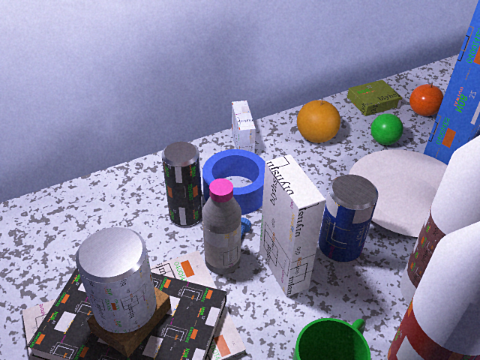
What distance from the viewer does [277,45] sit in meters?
1.24

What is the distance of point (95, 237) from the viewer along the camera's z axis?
1.767ft

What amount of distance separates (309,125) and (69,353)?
20.86 inches

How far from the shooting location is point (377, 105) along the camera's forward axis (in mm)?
977

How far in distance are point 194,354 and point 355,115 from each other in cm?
59.2

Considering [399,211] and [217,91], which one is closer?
[399,211]

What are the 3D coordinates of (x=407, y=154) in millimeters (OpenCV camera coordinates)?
(294, -44, 875)

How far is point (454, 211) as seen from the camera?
0.55 metres

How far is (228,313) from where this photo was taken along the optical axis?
2.157 ft

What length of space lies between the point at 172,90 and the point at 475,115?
0.67 meters

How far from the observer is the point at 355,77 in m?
1.46

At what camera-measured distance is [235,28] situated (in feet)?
3.77

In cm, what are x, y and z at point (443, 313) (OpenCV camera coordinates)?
(18.3, 12.0, 44.8)

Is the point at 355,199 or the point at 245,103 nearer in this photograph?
the point at 355,199

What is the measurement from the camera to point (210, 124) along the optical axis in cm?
130.1

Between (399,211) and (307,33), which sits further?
(307,33)

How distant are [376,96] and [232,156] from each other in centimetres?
35.4
